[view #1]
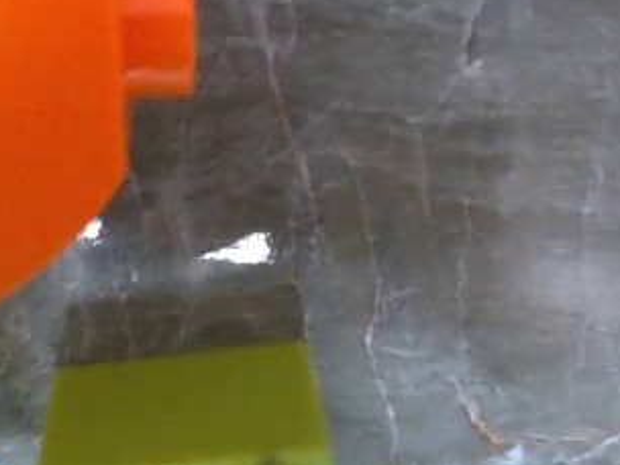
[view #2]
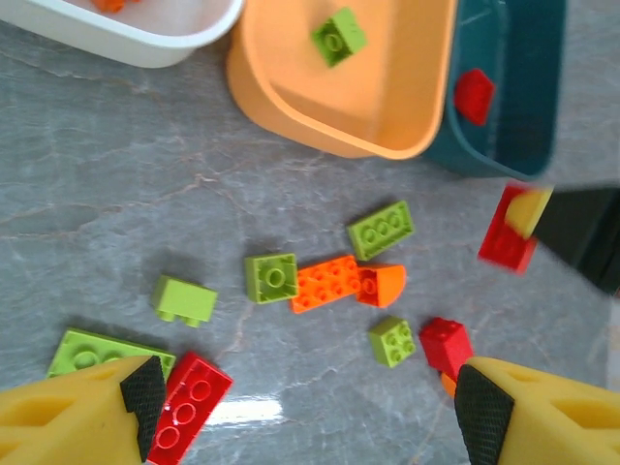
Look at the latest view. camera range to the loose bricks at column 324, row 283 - 12.0 inches
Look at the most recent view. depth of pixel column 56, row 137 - 8.7 inches
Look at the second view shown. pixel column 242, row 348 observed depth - 11.0 inches
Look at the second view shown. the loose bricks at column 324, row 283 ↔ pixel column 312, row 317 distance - 1.2 inches
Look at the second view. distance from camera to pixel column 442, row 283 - 15.3 inches
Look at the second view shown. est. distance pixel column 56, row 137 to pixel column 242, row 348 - 7.1 inches
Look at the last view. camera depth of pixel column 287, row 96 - 11.6 inches
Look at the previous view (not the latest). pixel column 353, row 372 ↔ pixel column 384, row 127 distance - 1.3 inches
